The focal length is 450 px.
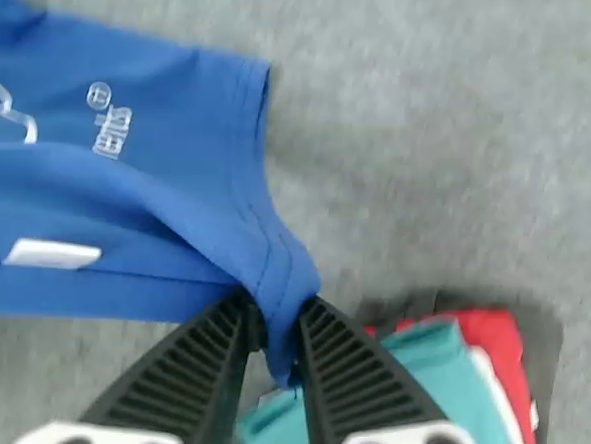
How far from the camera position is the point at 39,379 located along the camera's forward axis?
27.9cm

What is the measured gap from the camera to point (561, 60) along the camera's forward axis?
1.168 feet

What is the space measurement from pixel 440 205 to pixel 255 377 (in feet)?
0.585

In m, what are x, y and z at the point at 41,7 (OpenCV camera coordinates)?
(-0.161, -0.136, 0.290)

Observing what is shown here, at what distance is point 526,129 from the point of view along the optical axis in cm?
34.6

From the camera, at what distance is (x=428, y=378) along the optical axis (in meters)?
0.238

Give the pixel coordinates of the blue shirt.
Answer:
[127,211]

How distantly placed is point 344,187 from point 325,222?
0.094ft

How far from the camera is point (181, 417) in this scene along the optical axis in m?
0.083

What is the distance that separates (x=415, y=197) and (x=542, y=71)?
0.486ft

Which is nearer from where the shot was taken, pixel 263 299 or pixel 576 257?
pixel 263 299

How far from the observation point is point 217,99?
0.268 metres

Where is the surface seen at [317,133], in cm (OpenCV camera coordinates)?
(1.6, -6.2, 31.7)

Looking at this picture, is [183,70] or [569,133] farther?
[569,133]

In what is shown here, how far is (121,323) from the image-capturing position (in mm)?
288

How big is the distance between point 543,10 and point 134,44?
0.311 m

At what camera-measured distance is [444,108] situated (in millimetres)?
335

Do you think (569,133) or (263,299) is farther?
(569,133)
